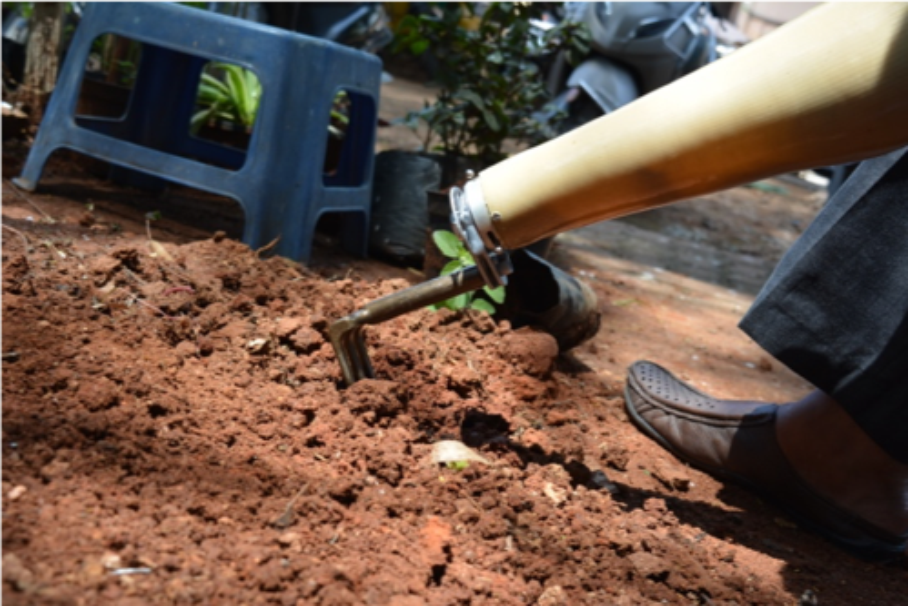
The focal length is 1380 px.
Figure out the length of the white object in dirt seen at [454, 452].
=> around 4.3 cm
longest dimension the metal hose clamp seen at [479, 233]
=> My estimate is 7.5 cm.
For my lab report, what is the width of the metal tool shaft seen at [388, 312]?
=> It's about 1.8 cm across.
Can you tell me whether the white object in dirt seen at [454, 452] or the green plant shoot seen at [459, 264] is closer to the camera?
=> Should be the white object in dirt.
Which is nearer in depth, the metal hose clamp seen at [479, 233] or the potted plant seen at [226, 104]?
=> The metal hose clamp is the nearer one.
